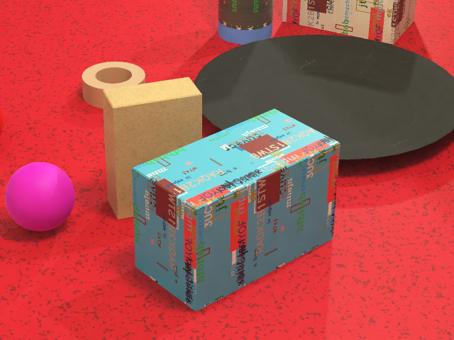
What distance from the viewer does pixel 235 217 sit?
703mm

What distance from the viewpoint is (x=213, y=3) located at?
1155 millimetres

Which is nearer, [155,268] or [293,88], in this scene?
[155,268]

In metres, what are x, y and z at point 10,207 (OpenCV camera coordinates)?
(-0.151, 0.026, 0.771)

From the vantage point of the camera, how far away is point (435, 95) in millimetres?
954

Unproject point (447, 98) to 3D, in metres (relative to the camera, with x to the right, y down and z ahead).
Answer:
(0.187, -0.061, 0.943)

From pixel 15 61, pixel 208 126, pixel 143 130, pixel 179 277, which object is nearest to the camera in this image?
pixel 179 277

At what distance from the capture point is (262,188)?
27.91 inches

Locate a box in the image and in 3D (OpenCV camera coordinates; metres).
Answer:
[145, 130], at (-0.057, -0.028, 0.775)

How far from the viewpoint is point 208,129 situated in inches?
36.30

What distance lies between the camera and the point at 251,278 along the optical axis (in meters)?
0.74

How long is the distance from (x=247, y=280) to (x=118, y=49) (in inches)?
15.23

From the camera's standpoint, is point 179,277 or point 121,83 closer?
point 179,277

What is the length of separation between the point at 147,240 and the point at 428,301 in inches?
7.44

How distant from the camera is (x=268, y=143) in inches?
29.25

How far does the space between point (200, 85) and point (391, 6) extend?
222 mm

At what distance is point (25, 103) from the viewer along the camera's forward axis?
0.96m

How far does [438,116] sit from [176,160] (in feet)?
0.95
